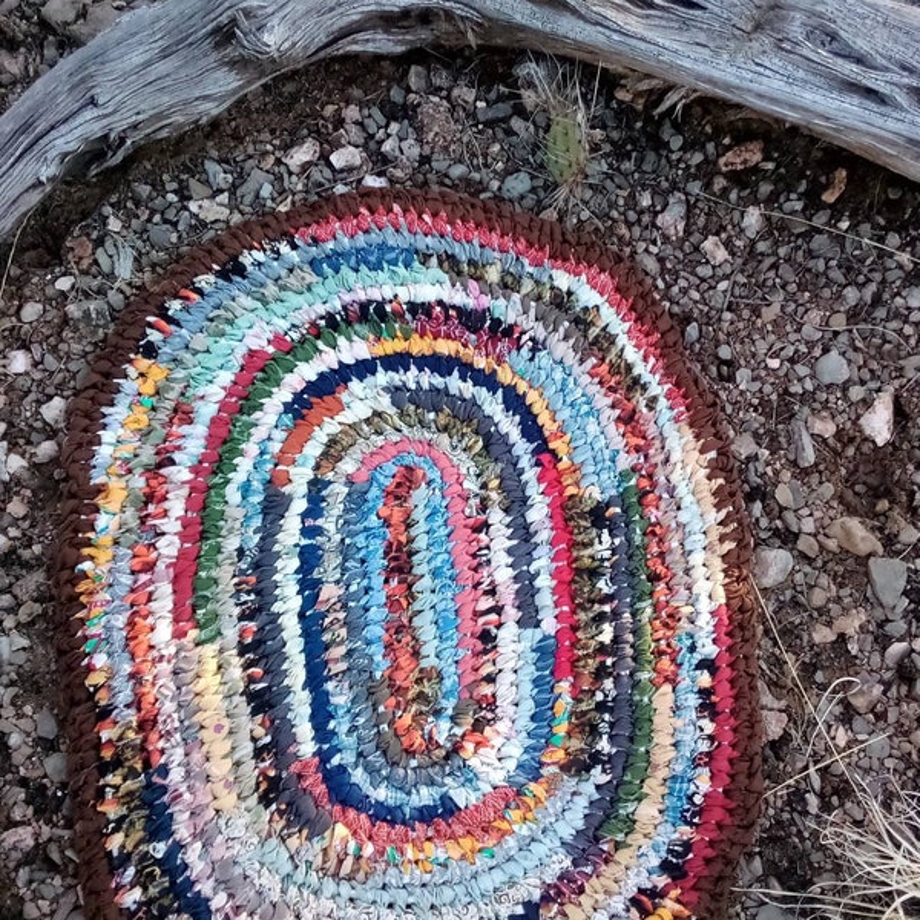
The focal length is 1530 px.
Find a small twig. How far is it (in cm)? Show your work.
Position in the image: (810, 223)
Edges: (690, 192), (917, 259)
Span in the image = √((917 − 690)² + (259 − 192)²) = 237 px
Actual span ≈ 19.8 cm
Depth = focal length × actual span ÷ span in the image = 1530 × 19.8 ÷ 237 = 127.8 cm
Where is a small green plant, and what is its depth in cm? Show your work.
Position in the image: (561, 126)
Edges: (549, 57), (569, 216)
Span in the image = √((569 − 549)² + (216 − 57)²) = 160 px
Actual span ≈ 13.1 cm
Depth = focal length × actual span ÷ span in the image = 1530 × 13.1 ÷ 160 = 125.3 cm
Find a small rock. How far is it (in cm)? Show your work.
Position in the image: (879, 419)
Edges: (876, 443), (885, 390)
Span in the image = √((885 − 876)² + (443 − 390)²) = 54 px
Actual span ≈ 4.5 cm
Depth = focal length × actual span ÷ span in the image = 1530 × 4.5 ÷ 54 = 127.5 cm
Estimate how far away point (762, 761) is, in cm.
122.8
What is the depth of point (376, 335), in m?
1.21
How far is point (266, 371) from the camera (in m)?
1.19
